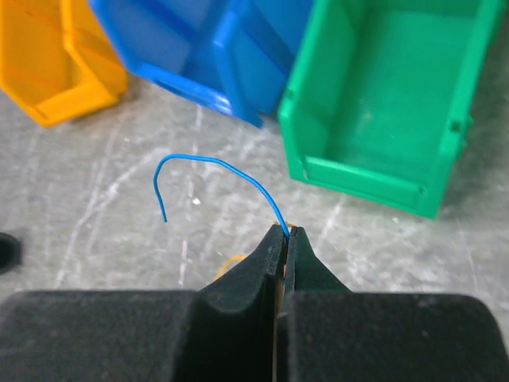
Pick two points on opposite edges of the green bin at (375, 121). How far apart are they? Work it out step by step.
Real size: about 12.0 cm
Edges: (297, 59), (469, 110)
Apparent size = sqrt((469 - 297)^2 + (110 - 59)^2) = 179 px
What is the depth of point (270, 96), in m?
0.313
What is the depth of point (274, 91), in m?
0.317
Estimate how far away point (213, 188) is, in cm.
35.5
